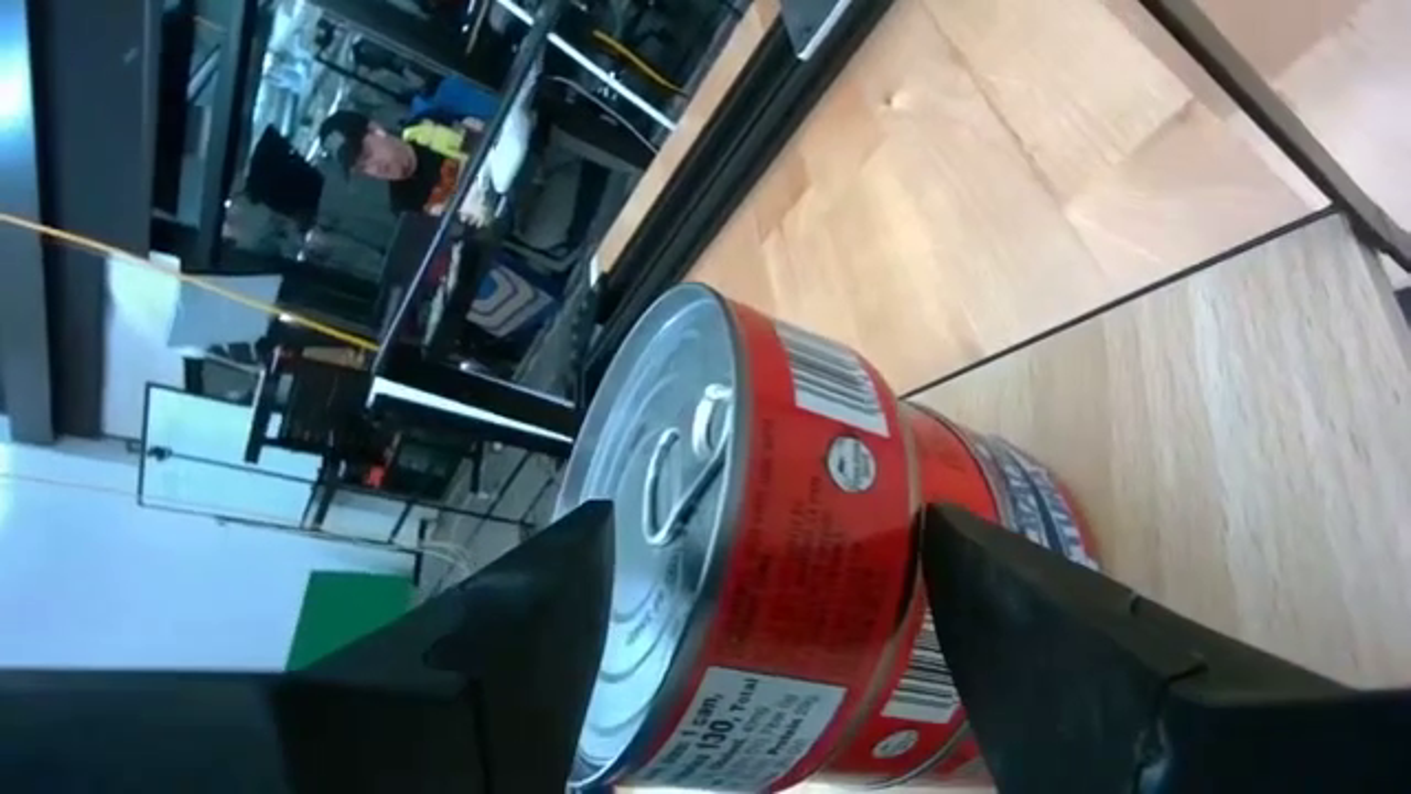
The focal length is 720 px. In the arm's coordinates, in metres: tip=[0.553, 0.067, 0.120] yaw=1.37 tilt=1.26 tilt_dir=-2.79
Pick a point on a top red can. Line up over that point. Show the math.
Top red can: pixel (761, 554)
Spot straight below the gripper: (777, 529)
Gap right in the image ≈ 0.009 m, after correcting for the viewing angle (in raw pixels, the point is left of the landing spot)
Gap up in the image ≈ -0.009 m
Image right, in the arm's axes = (cos(yaw), sin(yaw)) = (cos(1.37), sin(1.37)) = (0.199, 0.980)
Image up, in the arm's axes = (-sin(yaw), cos(yaw)) = (-0.980, 0.199)
Move = gap right × image right + gap up × image up = 0.009 × (0.199, 0.980) + (-0.009) × (-0.980, 0.199) = (0.011, 0.007) m
New position = tip + move = (0.553, 0.067) + (0.011, 0.007) = (0.564, 0.074) m
Length of the move = √(0.011² + 0.007²) = 0.013 m
Already lined up (within 0.02 m)? 0.013 < 0.02, so yes
